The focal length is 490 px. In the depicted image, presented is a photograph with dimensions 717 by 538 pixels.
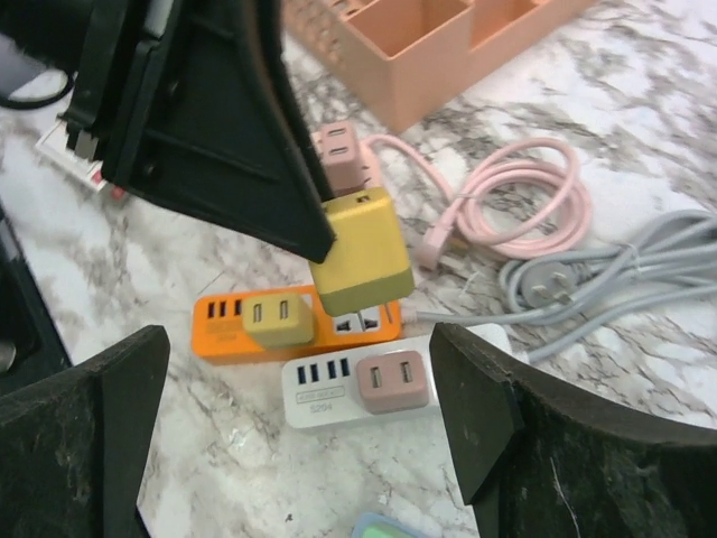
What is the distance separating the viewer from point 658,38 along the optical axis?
45.8cm

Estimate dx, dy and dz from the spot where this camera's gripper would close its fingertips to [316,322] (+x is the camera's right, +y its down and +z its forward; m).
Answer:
(-0.013, 0.020, 0.205)

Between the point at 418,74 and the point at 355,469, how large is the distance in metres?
0.31

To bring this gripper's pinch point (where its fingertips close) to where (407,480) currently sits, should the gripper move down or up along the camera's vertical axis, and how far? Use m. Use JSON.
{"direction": "down", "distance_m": 0.124}

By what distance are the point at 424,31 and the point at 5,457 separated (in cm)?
47.7

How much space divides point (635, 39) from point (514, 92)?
12.1cm

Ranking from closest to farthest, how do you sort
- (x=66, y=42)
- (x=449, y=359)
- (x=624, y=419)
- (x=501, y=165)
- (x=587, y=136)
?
(x=624, y=419) < (x=449, y=359) < (x=66, y=42) < (x=501, y=165) < (x=587, y=136)

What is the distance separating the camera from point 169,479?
35.0 centimetres

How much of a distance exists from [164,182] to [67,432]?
10.8cm

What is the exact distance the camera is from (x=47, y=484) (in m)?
0.08

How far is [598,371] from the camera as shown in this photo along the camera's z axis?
346mm

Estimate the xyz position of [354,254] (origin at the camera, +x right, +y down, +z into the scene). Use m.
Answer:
(-0.002, -0.006, 0.197)

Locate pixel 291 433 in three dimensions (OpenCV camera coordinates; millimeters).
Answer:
(-50, 121, 353)

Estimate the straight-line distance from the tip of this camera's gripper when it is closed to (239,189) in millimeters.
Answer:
61

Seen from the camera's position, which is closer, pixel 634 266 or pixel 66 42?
pixel 66 42

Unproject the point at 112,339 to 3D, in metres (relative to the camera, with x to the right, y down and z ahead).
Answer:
(-0.213, 0.061, 0.404)

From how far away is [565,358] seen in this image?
35.2 cm

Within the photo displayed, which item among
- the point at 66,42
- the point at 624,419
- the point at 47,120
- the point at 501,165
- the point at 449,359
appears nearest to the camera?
the point at 624,419

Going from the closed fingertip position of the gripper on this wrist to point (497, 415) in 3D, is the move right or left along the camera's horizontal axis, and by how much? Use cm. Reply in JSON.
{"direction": "right", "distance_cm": 4.5}

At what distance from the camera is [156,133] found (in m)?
0.16

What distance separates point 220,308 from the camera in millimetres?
370

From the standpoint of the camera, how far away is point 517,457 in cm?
9.0

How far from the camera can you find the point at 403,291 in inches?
8.13

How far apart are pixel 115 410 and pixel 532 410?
8.6cm

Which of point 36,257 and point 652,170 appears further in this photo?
point 36,257
